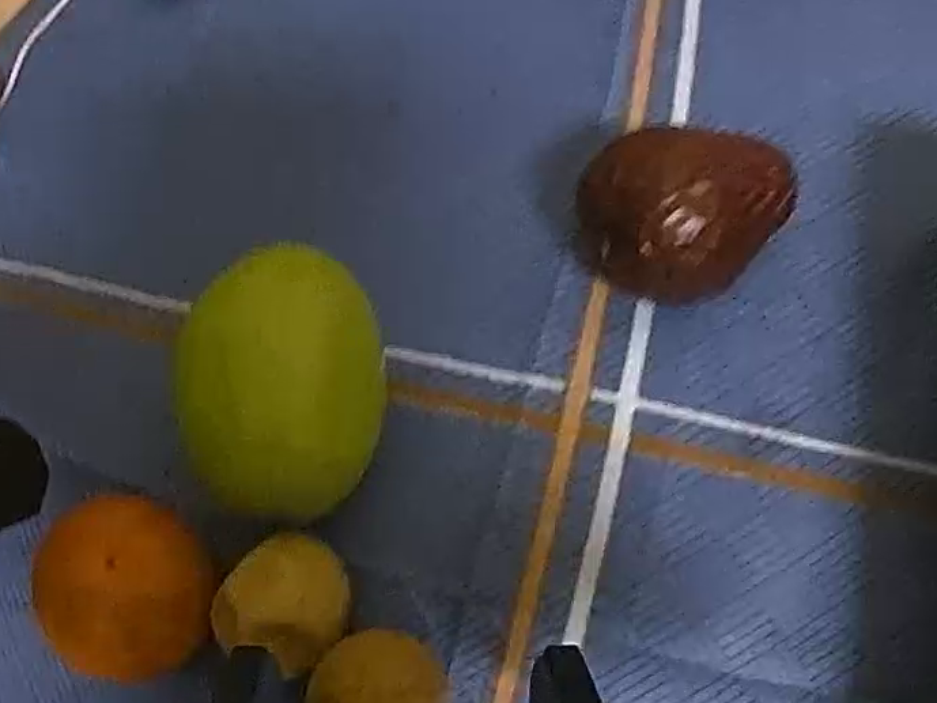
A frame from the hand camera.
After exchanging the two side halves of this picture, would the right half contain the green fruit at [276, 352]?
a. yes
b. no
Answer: a
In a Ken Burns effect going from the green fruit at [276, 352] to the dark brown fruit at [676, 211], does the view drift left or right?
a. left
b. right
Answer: b
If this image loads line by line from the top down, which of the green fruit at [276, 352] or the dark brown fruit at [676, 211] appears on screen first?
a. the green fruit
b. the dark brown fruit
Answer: b
